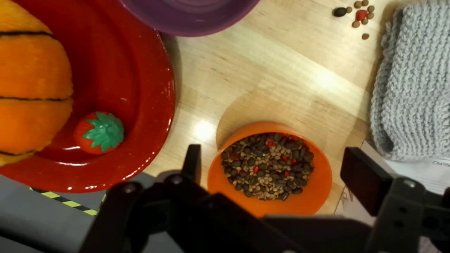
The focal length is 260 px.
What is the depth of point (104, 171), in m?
0.29
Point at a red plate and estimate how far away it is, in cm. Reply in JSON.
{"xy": [153, 84], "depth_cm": 24.6}
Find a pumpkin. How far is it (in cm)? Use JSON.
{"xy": [32, 81], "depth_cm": 18.9}
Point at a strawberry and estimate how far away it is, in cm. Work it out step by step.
Location: (102, 133)
Endpoints: (88, 115), (110, 150)
Size in the image = √((110 − 88)² + (150 − 115)²) = 41 px
True size ≈ 4.1 cm
Distance from the camera = focal length × true size ÷ size in the image = 260 × 4.1 ÷ 41 = 26.0 cm
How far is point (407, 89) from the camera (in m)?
0.23
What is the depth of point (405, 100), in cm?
23.8
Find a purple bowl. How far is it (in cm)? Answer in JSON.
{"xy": [193, 30], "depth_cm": 18.8}
